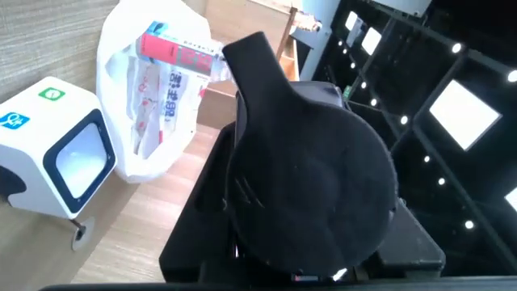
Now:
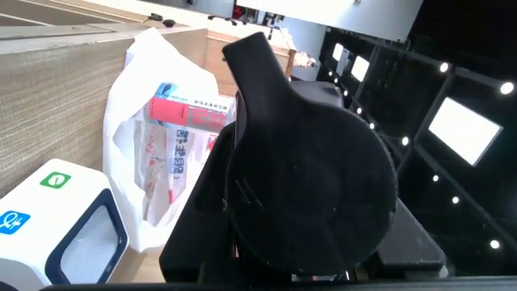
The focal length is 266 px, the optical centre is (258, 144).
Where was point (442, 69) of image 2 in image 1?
[454, 50]
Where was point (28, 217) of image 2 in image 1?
[28, 119]
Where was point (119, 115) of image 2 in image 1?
[111, 47]
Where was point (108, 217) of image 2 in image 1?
[98, 134]
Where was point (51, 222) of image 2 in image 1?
[47, 126]
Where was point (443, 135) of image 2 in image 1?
[442, 118]
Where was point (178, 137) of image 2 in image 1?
[171, 81]
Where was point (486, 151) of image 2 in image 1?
[481, 137]
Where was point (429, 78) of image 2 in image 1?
[439, 58]
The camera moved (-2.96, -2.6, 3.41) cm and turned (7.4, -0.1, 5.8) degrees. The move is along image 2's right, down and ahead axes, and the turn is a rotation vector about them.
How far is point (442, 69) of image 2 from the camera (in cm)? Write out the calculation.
Match in image 1: (454, 50)
Lens distortion: small
With the camera's turn undone = (454, 50) rotated by (-7.4, 0.1, -5.8) degrees = (438, 69)
Parallax in x = 438 - 442 = -4 px, too small to triangulate
Estimated depth ≈ 369.8 cm
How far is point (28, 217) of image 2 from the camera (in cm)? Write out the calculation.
Match in image 1: (28, 119)
Lens distortion: small
With the camera's turn undone = (28, 119) rotated by (-7.4, 0.1, -5.8) degrees = (29, 177)
Parallax in y = 177 - 217 = -40 px
Pixels from centre = 177 - 144 = 33 px
Depth = (focal length * move down - pixels from centre * move ahead) / parallax = (266 * (-2.6) - 33 * 3.41) / (-40) = (-691.6 - 112.53) / (-40) = -804.13 / (-40) = 20.1 cm
